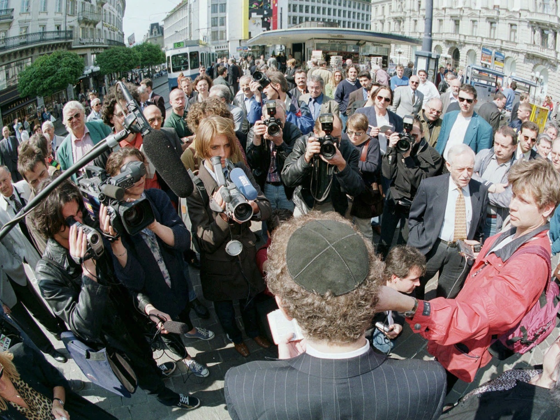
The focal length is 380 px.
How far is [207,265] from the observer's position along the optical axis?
313 cm

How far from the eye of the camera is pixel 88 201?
246cm

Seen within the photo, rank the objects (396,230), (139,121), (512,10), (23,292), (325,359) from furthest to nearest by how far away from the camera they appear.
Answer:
1. (512,10)
2. (396,230)
3. (23,292)
4. (139,121)
5. (325,359)

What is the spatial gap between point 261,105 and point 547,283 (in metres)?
4.86

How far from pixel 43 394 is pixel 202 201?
158 centimetres

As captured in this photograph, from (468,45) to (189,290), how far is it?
7188cm

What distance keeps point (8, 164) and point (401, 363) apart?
7788mm

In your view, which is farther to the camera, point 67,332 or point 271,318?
point 67,332

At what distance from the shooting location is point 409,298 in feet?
5.93

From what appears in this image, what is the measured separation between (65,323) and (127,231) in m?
2.08

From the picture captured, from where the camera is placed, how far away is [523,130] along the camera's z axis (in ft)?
15.2

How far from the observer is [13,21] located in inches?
1134

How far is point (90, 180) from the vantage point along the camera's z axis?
84.6 inches

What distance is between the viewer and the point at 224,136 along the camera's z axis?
3172mm

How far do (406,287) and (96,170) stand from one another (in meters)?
2.36

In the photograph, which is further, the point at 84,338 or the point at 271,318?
the point at 84,338

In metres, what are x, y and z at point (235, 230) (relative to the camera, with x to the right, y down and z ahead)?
(-0.35, 0.16, 3.00)

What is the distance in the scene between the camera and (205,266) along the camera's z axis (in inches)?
123

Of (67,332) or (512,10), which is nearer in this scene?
(67,332)

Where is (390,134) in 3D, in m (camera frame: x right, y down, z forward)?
(1.22, -0.83, 4.21)

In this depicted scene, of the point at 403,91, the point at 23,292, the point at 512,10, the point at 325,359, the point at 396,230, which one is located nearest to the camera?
the point at 325,359

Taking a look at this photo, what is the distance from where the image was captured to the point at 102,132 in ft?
16.3

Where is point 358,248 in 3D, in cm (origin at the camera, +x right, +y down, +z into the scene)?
(26, 13, 128)
